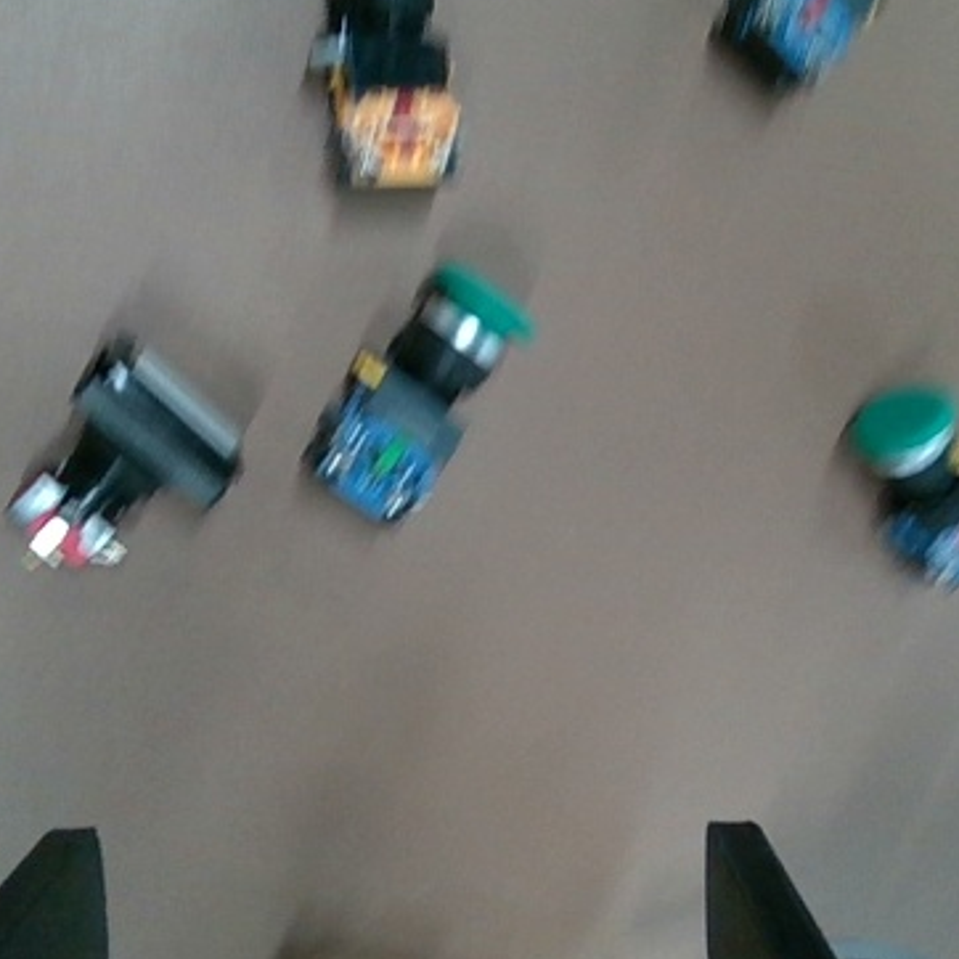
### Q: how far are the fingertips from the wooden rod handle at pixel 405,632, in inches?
not in the image

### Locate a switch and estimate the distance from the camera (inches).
390,443, 12.3 inches

